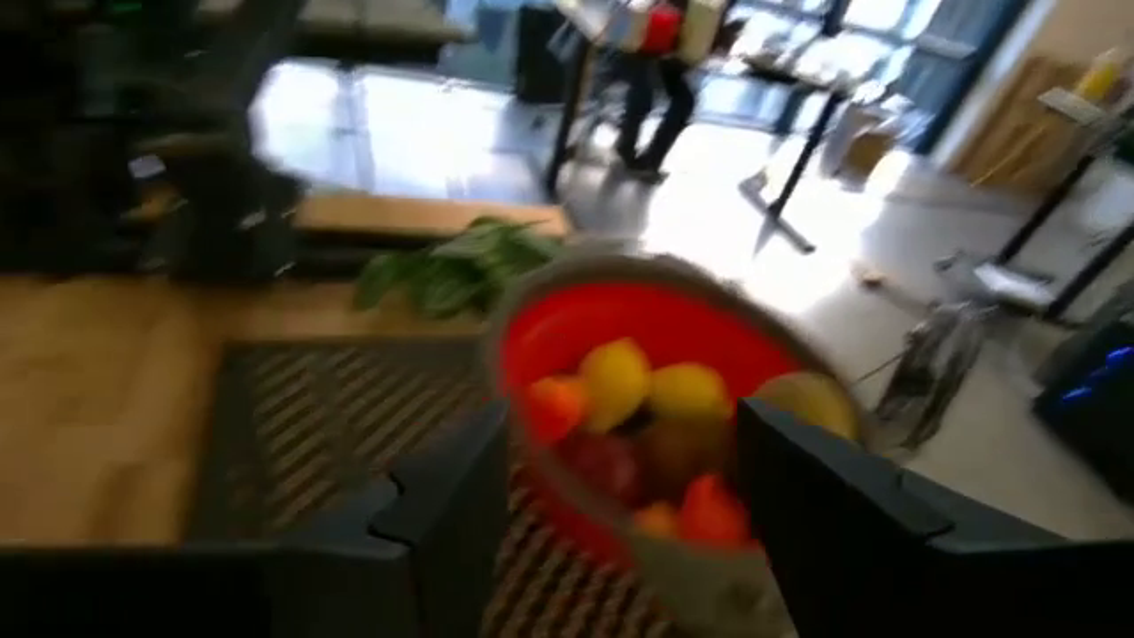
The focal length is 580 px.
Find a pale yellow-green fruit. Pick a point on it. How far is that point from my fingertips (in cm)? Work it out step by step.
Where the fingertips would meet: pixel (634, 416), depth ≈ 10.9 cm
Pale yellow-green fruit: pixel (615, 364), depth ≈ 33.4 cm
Forward = object depth − fingertip depth = 33.4 − 10.9 = 22.5 cm
Right of the fingertips ≈ 1.1 cm
Down from the fingertips ≈ 0.8 cm
Total distance = √(forward² + right² + down²) = √(22.5² + 1.1² + 0.8²) = 22.5 cm
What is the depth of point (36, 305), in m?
0.480
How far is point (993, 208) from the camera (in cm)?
432.7
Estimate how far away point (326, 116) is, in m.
2.770
